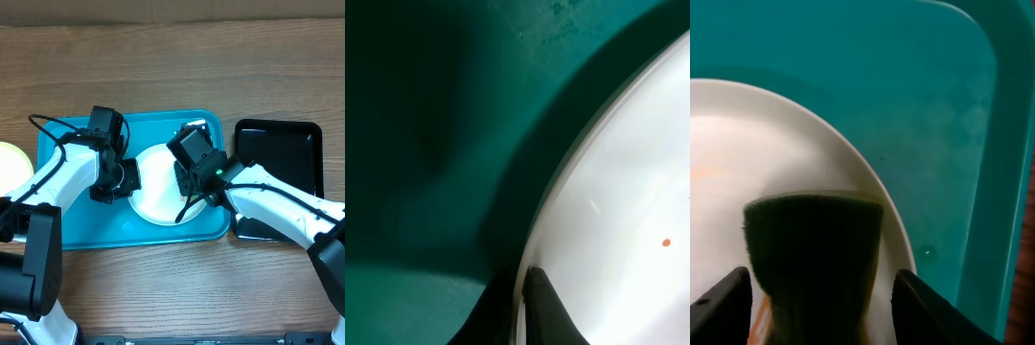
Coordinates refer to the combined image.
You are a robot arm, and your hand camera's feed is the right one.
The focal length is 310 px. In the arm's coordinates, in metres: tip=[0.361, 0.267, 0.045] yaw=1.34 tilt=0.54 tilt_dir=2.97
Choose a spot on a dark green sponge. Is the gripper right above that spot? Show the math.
Dark green sponge: pixel (815, 253)
Spot straight below the gripper: (824, 259)
Gap right in the picture ≈ -0.005 m
Gap up in the picture ≈ 0.003 m
Picture right, in the arm's axes = (cos(yaw), sin(yaw)) = (cos(1.34), sin(1.34)) = (0.229, 0.973)
Picture up, in the arm's axes = (-sin(yaw), cos(yaw)) = (-0.973, 0.229)
Move = gap right · picture right + gap up · picture up = -0.005 · (0.229, 0.973) + 0.003 · (-0.973, 0.229) = (-0.004, -0.004) m
New position = tip + move = (0.361, 0.267) + (-0.004, -0.004) = (0.357, 0.263) m
Distance to move = √((-0.004)² + (-0.004)²) = 0.006 m
Lined up (within 0.02 m)? 0.006 < 0.02, so yes
